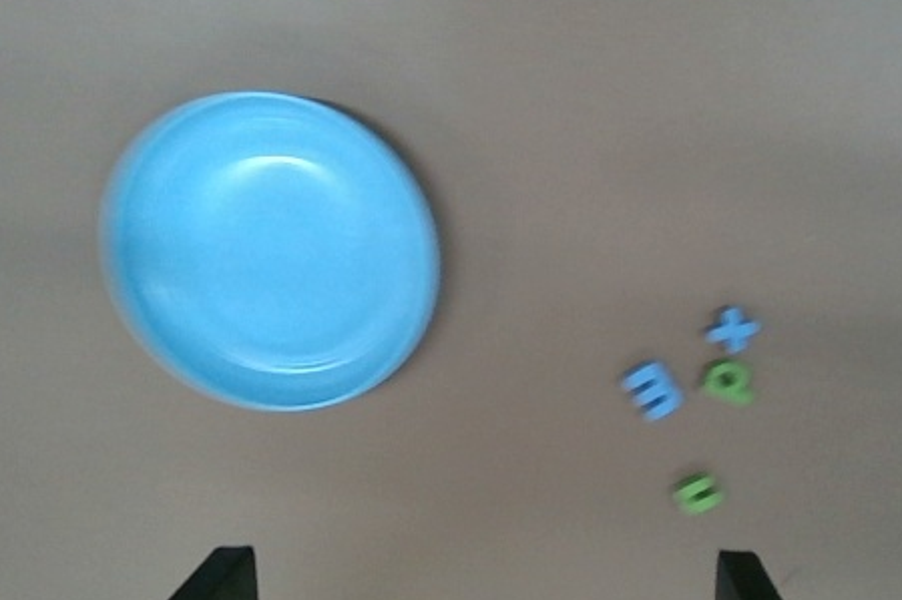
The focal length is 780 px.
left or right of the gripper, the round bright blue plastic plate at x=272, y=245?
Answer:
Should be left.
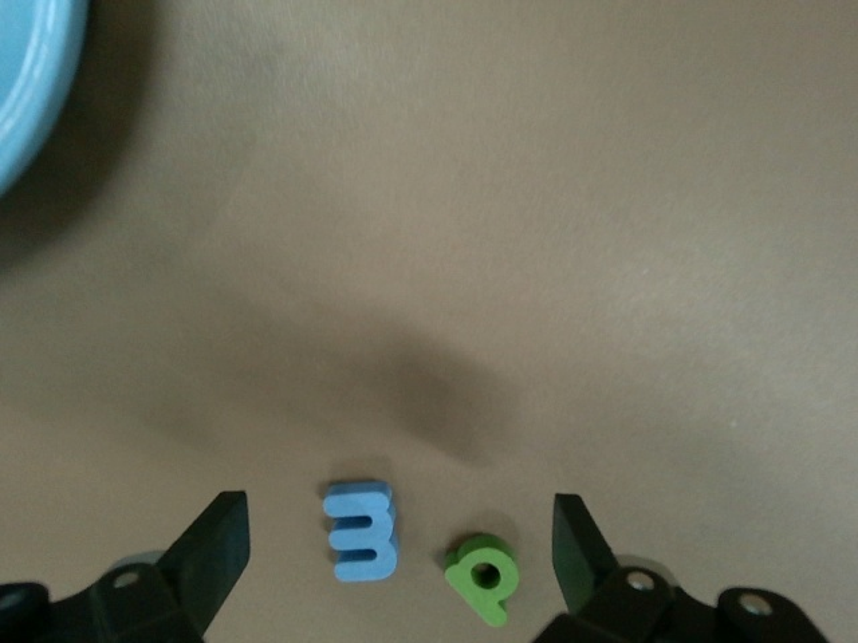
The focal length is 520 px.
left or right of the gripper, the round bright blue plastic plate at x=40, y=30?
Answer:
Should be left.
